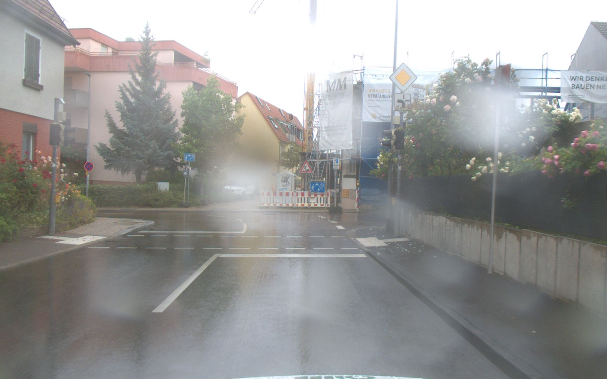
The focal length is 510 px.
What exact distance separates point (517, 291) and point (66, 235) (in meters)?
12.5

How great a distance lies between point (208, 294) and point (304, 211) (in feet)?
74.0

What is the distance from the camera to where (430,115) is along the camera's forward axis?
11.4 meters

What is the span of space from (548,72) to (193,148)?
886 inches

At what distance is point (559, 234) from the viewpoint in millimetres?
6540

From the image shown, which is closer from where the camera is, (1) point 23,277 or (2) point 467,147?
(2) point 467,147

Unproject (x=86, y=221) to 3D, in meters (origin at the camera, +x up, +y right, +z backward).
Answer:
(-1.12, -7.52, -17.29)

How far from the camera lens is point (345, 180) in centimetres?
3235

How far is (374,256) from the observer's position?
1091cm

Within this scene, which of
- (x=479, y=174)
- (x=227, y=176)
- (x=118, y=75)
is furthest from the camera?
(x=227, y=176)

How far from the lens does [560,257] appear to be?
6480 mm

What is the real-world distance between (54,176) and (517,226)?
12.1 metres

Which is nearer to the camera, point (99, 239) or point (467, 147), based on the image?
point (467, 147)

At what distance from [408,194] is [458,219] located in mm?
4725

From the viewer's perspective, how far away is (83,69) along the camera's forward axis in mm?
39981

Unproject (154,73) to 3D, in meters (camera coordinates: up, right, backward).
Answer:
(7.56, -10.82, -35.87)

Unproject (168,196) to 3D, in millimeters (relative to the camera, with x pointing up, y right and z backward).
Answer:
(-595, -8884, -32540)

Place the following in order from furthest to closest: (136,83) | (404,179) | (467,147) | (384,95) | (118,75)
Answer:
(118,75) > (136,83) > (384,95) > (404,179) > (467,147)

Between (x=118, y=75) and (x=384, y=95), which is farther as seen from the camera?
(x=118, y=75)

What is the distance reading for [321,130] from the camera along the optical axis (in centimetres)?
3242

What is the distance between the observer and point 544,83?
2901cm

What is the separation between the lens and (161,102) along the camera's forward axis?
36.2m

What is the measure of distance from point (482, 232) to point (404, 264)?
1.53 m
